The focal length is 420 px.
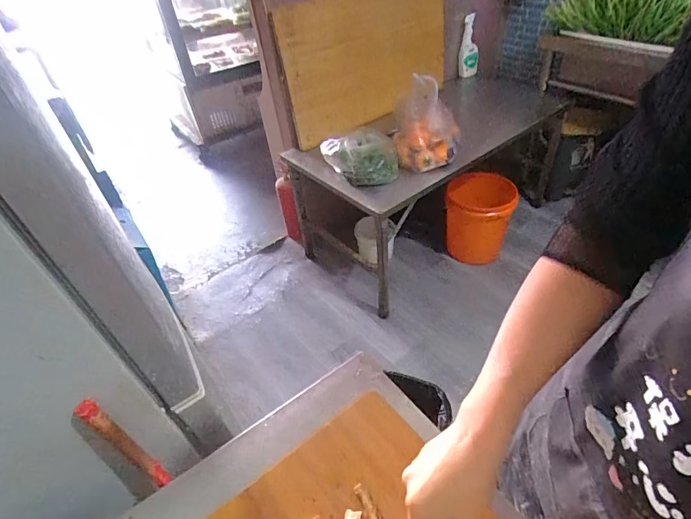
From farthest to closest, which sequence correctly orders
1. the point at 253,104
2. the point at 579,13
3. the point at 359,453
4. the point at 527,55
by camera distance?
the point at 253,104 > the point at 527,55 > the point at 579,13 > the point at 359,453

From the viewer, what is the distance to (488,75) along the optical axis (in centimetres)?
171.6

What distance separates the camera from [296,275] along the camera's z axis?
176.8 cm

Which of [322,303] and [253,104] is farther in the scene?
[253,104]

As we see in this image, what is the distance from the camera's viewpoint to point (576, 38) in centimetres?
117.5

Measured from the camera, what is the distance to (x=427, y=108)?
140.7 cm

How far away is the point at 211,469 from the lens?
0.548 metres

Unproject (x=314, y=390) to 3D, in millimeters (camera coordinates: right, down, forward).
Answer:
(-46, 193, 613)

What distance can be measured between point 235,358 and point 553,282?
1.311m

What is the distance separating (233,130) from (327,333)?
1.274m

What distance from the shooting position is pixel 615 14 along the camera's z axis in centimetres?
147.7

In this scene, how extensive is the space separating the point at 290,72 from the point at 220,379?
1.018m

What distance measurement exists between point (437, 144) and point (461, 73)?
0.561 metres

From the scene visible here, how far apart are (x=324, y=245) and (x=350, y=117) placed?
1.657 ft

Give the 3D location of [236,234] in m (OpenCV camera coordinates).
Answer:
(-0.495, -0.114, 1.892)

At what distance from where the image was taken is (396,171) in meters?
1.306

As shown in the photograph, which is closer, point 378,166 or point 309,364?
point 378,166

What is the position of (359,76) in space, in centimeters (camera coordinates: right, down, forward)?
(4.2, -56.0, 127.5)

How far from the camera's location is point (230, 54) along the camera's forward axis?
191.6 centimetres

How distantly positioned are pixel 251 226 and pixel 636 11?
1.695 m

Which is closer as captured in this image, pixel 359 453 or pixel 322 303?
pixel 359 453

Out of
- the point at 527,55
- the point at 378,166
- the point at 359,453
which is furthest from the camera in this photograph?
the point at 527,55

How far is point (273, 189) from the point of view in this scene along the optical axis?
2084mm
